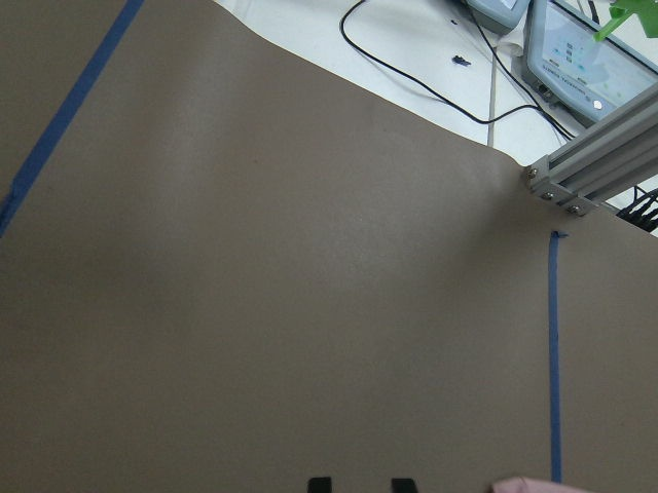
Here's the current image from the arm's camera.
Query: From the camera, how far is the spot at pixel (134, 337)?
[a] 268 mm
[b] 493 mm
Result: [a] 268 mm
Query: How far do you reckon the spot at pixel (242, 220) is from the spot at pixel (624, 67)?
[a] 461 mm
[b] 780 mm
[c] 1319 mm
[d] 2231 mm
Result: [b] 780 mm
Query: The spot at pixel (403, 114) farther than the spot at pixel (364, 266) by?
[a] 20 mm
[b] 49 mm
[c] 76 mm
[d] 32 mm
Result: [c] 76 mm
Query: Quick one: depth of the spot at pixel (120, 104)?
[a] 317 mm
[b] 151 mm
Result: [a] 317 mm
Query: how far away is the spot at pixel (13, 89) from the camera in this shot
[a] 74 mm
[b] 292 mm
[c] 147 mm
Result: [b] 292 mm
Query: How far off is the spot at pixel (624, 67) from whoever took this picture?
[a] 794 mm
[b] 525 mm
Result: [a] 794 mm
